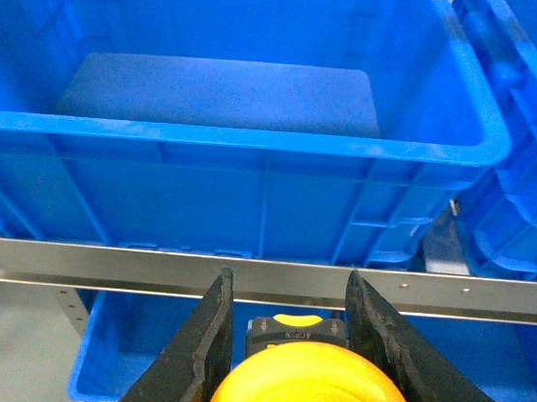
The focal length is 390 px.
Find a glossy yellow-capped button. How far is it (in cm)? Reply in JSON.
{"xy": [305, 387], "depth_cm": 6.5}
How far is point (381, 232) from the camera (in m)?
0.294
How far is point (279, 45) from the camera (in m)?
0.536
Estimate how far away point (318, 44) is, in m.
0.530
